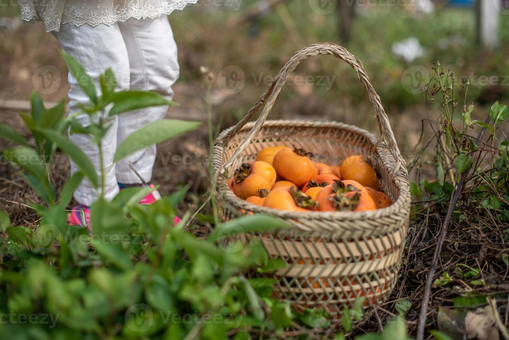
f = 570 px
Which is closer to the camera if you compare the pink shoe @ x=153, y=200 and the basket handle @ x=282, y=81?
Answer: basket handle
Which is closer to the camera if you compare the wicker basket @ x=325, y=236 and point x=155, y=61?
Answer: wicker basket @ x=325, y=236
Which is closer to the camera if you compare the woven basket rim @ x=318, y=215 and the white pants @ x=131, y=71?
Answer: woven basket rim
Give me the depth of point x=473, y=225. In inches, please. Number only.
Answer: 37.4
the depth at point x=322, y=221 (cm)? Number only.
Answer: 78.1
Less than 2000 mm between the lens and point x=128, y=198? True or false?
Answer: true
